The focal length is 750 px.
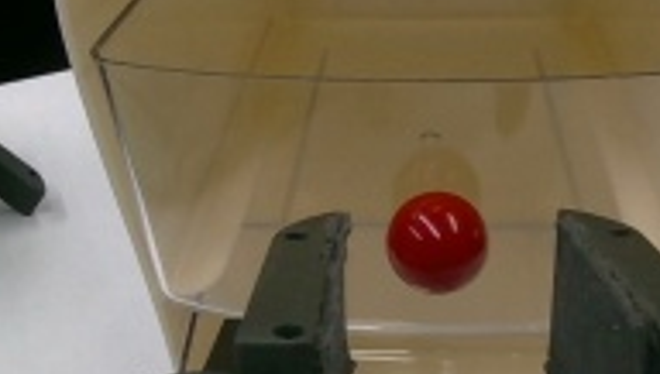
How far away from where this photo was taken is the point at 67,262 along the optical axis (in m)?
0.355

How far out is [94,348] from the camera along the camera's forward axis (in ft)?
1.009

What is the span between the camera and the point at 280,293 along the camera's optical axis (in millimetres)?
84

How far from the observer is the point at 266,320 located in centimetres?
7.8

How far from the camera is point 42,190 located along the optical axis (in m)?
0.380

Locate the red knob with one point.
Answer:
[434,241]

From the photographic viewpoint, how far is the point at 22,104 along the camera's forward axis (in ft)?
1.587

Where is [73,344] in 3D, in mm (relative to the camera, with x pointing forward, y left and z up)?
(310, 103, -65)

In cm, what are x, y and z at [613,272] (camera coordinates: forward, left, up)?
(8.2, -3.2, -1.0)

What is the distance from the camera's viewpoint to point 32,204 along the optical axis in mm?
381

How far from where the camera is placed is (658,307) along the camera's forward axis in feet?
0.242
